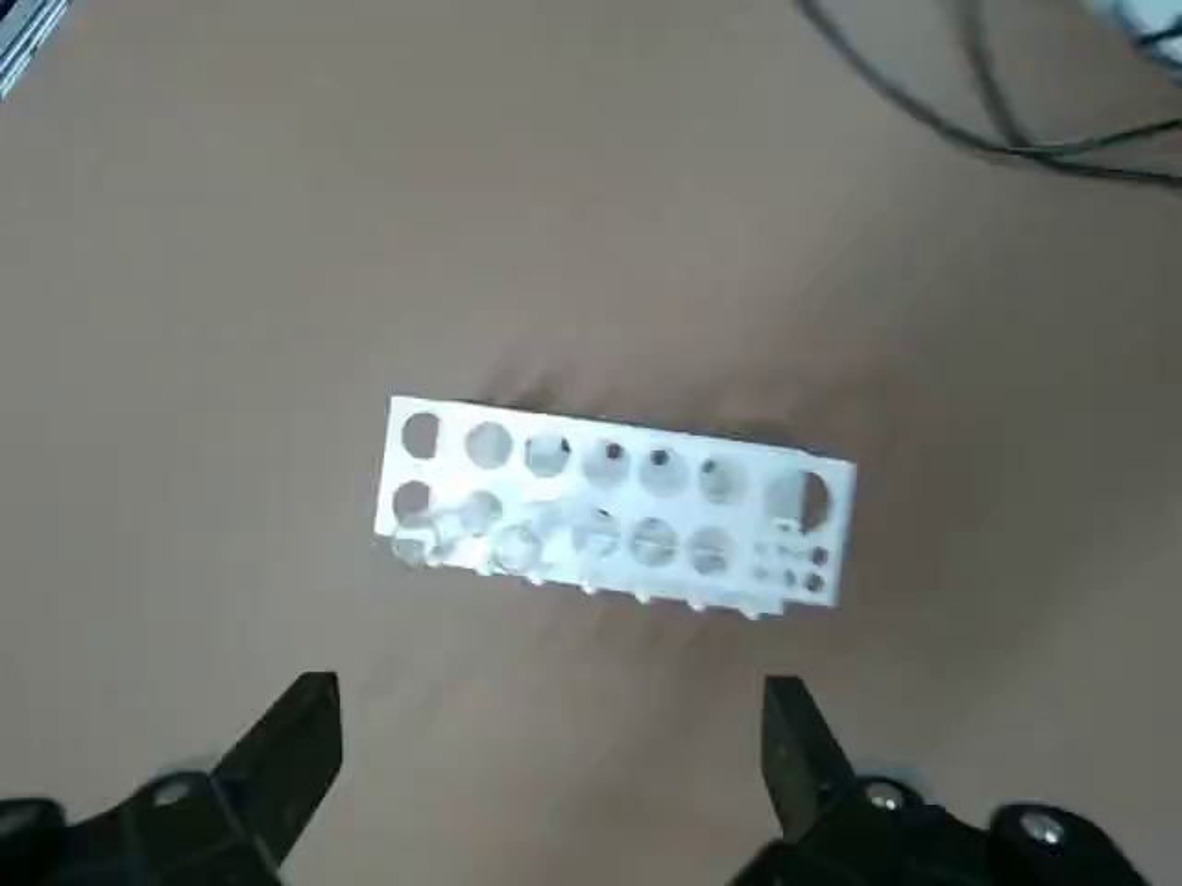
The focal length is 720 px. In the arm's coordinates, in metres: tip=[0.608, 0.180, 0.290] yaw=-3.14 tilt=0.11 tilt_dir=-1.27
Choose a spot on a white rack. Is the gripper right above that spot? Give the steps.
White rack: at (619, 508)
Going straight down, the gripper lands at: (596, 549)
Error right in the image ≈ 0.011 m
Error up in the image ≈ 0.020 m
Image right, in the arm's axes = (cos(yaw), sin(yaw)) = (cos(-3.14), sin(-3.14)) = (-1.000, -0.002)
Image up, in the arm's axes = (-sin(yaw), cos(yaw)) = (0.002, -1.000)
Move = error right × image right + error up × image up = 0.011 × (-1.000, -0.002) + 0.020 × (0.002, -1.000) = (-0.011, -0.020) m
Target = tip + move = (0.608, 0.180) + (-0.011, -0.020) = (0.597, 0.160) m
Length of the move = √((-0.011)² + (-0.020)²) = 0.023 m
Lined up (within 0.02 m)? 0.023 ≥ 0.02, so no
